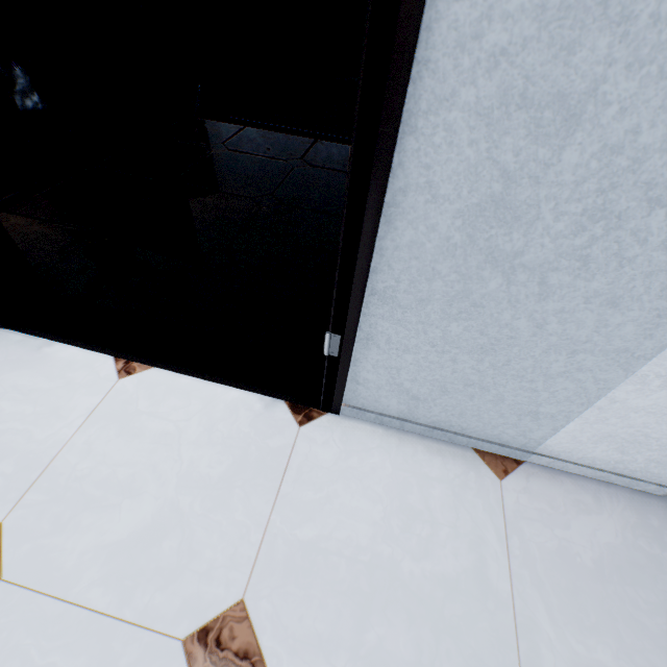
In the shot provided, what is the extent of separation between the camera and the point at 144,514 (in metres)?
1.03

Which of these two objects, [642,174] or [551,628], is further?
[551,628]

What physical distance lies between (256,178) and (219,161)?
1.46 ft

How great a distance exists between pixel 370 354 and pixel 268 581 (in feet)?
2.33

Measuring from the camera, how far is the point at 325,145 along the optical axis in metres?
3.26

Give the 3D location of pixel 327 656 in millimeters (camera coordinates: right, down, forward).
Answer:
(-15, 826, 854)

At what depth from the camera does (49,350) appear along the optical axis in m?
1.39

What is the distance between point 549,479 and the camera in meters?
1.21

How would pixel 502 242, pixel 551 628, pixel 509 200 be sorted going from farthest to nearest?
pixel 551 628, pixel 502 242, pixel 509 200

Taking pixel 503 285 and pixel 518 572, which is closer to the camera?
pixel 503 285

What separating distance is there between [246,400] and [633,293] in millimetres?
1208

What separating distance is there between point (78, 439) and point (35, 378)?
0.36 meters

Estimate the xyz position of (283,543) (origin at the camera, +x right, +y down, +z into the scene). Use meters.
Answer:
(-0.15, 0.64, 1.01)

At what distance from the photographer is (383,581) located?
97 centimetres

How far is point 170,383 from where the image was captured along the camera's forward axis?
1.34 meters

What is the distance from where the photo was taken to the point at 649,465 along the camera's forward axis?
3.66 ft

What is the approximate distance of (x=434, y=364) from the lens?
3.30ft

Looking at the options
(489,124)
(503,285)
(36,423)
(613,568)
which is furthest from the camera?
(36,423)

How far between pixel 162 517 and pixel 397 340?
901 millimetres

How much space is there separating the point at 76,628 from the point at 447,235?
132 centimetres

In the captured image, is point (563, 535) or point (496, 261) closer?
point (496, 261)

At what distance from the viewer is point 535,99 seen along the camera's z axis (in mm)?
520

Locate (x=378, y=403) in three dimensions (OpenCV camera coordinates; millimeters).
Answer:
(167, 259, 1229)
